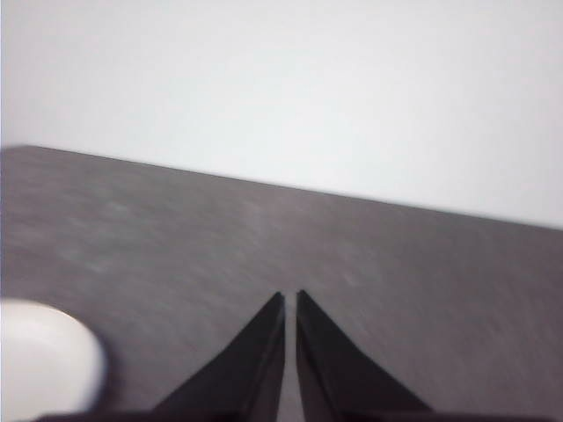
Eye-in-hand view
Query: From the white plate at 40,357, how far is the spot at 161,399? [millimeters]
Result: 119 millimeters
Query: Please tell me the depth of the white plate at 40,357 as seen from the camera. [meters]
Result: 0.360 meters
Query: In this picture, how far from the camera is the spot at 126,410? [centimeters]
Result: 33.2 centimeters
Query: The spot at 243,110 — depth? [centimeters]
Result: 74.2 centimeters
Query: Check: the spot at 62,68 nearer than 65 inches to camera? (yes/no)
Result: Yes
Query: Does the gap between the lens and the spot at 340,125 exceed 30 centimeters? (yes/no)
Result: Yes
